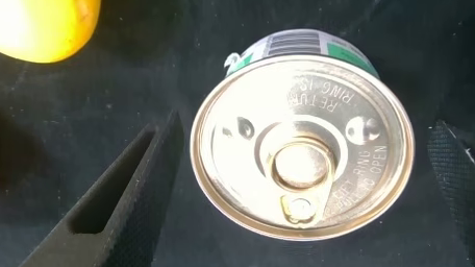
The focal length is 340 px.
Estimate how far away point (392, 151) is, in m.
0.097
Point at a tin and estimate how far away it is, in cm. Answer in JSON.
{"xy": [302, 144], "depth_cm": 9.2}
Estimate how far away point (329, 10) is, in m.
0.107
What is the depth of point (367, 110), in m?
0.090
